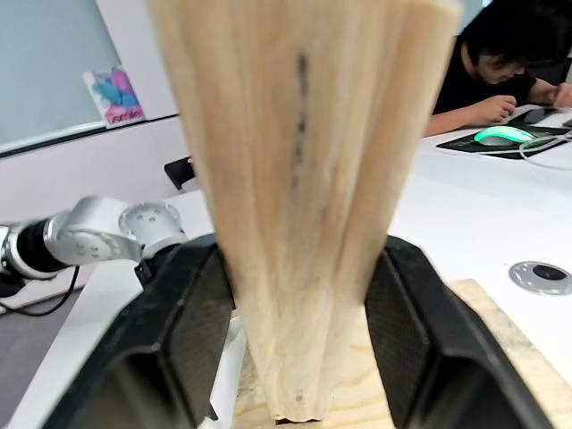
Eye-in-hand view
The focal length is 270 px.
When you look at this picture and think about how far things are from the camera, which would you say is nearer, the point at [225, 257] or the point at [494, 152]?
=> the point at [225, 257]
From this vantage point, how far off is the point at [326, 307]?
=> 8.1 cm
How far is the point at [471, 131] from me, looking through this camera?
=> 82.6 cm
